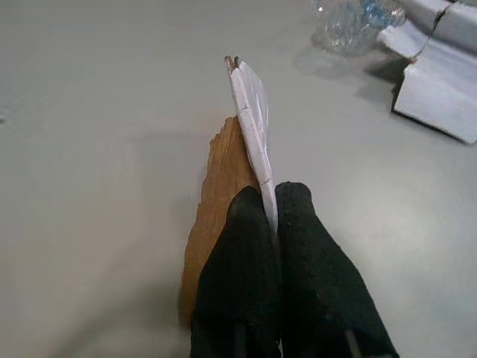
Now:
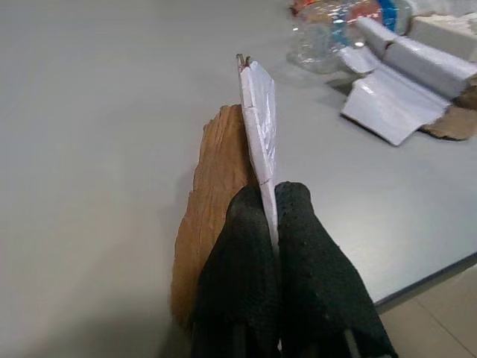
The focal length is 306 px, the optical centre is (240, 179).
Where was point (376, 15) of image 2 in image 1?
out of view
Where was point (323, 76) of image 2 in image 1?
[356, 59]
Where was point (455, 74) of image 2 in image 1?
out of view
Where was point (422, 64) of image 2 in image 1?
out of view
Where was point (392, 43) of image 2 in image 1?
[444, 14]
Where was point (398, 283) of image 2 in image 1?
out of view
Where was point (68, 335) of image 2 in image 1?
out of view
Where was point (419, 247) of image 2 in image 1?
out of view
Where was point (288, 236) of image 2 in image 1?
on the gripper
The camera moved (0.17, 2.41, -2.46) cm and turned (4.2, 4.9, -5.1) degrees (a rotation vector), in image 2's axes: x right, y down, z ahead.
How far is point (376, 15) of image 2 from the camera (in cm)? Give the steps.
In image 1: out of view, so can't triangulate
Depth by eye: about 24.9 cm
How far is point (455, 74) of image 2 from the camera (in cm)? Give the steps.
In image 1: out of view, so can't triangulate
Depth by eye: about 19.2 cm
